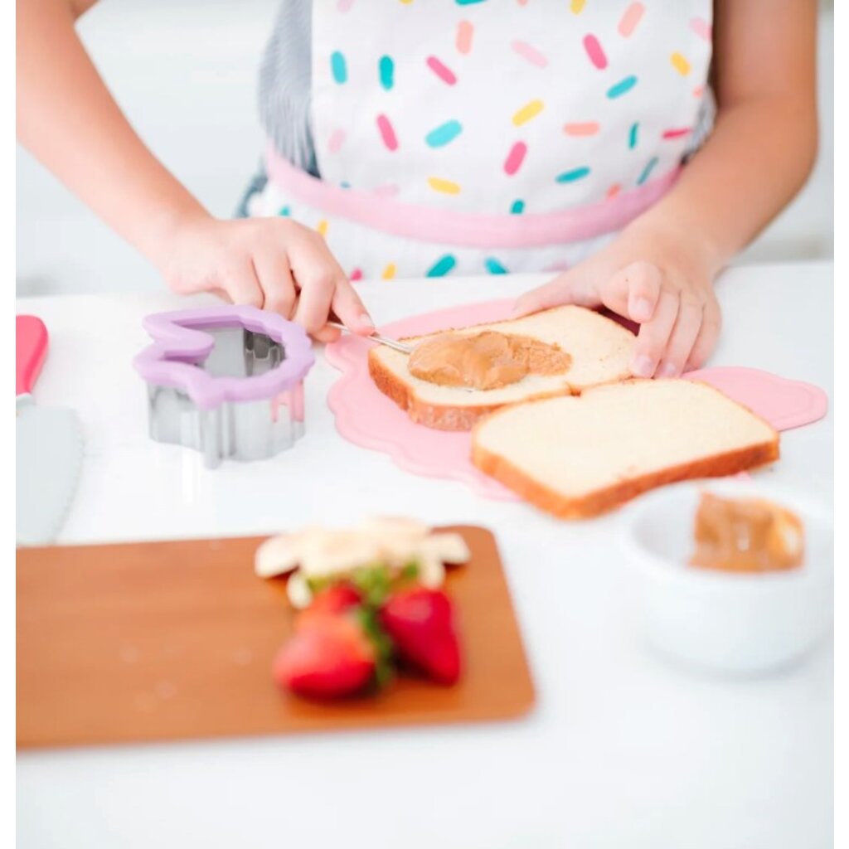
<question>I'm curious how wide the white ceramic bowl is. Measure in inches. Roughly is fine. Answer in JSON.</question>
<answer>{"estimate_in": 3}</answer>
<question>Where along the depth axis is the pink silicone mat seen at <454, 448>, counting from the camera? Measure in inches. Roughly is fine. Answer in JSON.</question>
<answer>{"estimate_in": 32}</answer>
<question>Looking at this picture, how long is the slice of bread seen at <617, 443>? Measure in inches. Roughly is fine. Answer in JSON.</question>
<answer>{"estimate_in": 5}</answer>
